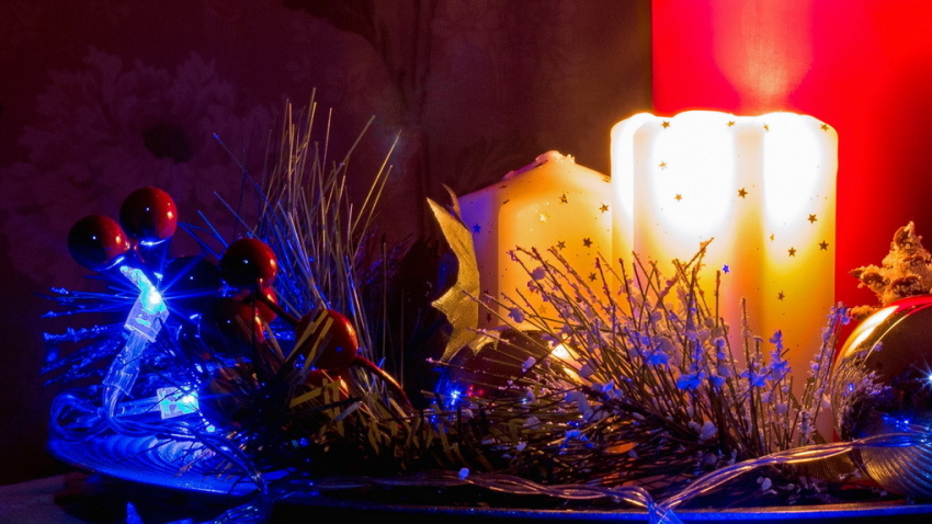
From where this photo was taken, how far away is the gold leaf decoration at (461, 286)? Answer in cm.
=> 38.1 centimeters
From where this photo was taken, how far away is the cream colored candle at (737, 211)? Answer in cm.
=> 36.8 centimeters
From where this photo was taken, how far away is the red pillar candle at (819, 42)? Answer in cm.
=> 40.0 centimeters
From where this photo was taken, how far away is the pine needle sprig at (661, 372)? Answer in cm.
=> 34.2 centimeters
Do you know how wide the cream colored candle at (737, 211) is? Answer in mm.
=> 48 millimeters
